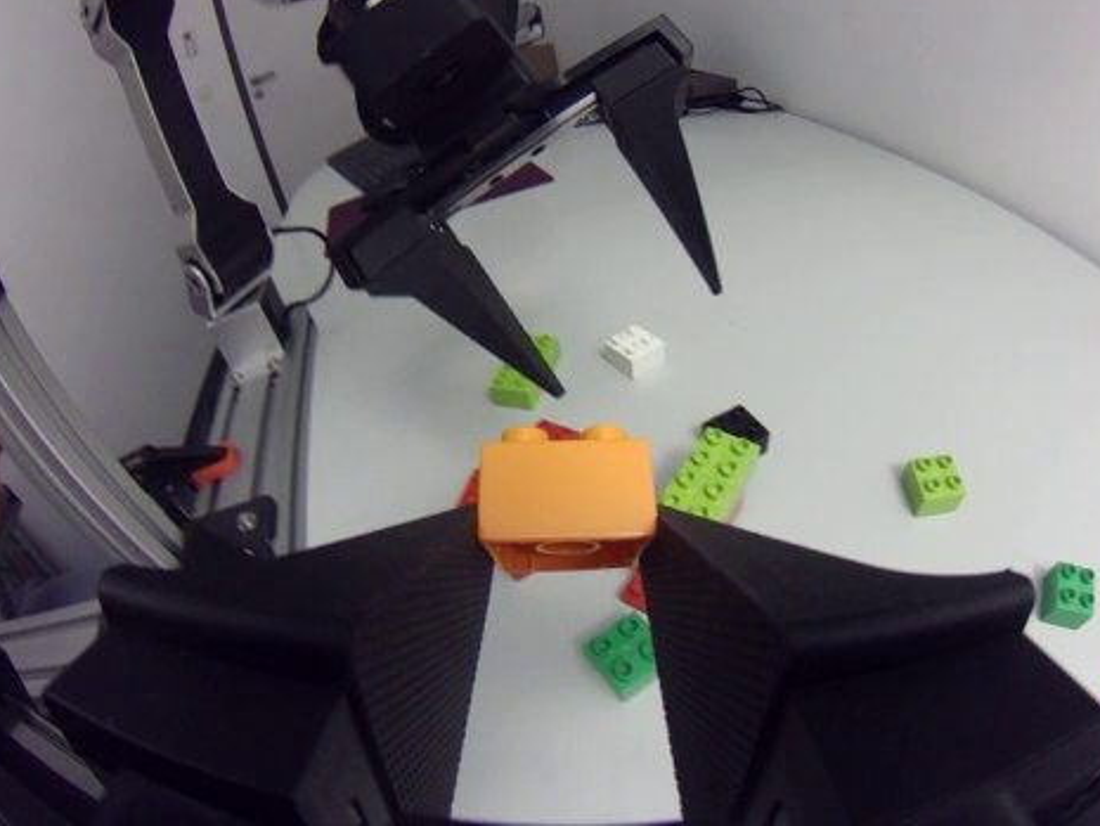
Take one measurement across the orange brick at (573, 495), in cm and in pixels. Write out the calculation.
Physical span ≈ 3.3 cm
Edges: (477, 506), (653, 487)
Apparent span = √((653 − 477)² + (506 − 487)²) = 177 px
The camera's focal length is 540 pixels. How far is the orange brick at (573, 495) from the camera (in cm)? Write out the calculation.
Depth = focal length × physical span / apparent span = 540 × 3.3 / 177 = 10.1 cm
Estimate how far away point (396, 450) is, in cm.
37.6
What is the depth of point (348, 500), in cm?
34.4
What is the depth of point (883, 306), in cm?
41.9
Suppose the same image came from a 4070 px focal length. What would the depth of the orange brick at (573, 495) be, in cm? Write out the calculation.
Depth = focal length × physical span / apparent span = 4070 × 3.3 / 177 = 75.9 cm
